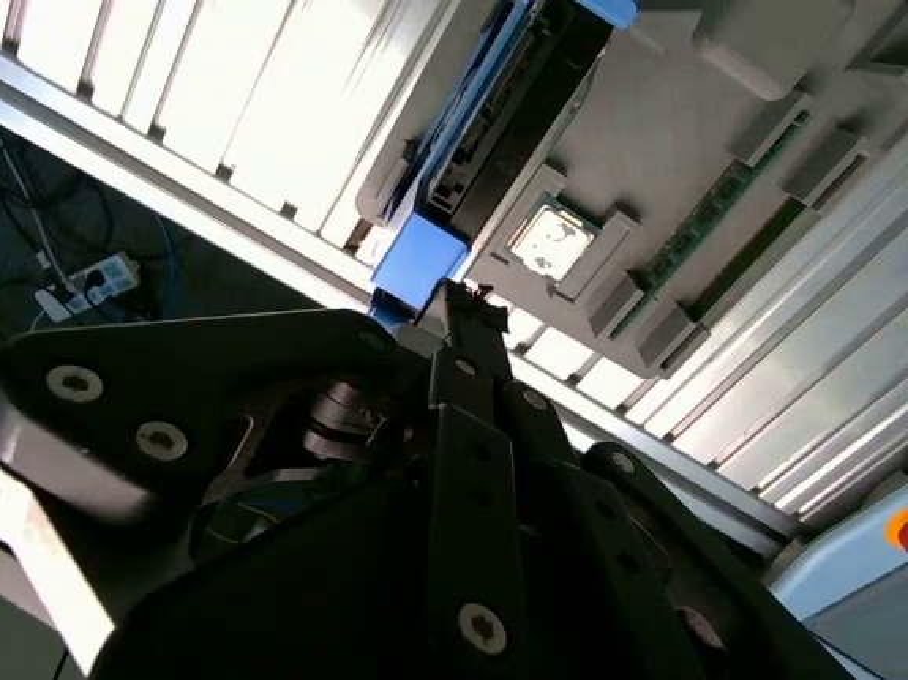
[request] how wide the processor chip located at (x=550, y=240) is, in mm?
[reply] Approximately 33 mm.
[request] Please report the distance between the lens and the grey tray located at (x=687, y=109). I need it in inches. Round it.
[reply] Depth: 12 in.
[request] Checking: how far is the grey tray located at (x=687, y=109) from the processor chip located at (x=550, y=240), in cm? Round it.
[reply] Roughly 9 cm in a straight line.
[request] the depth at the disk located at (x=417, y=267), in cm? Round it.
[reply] 19 cm, roughly.
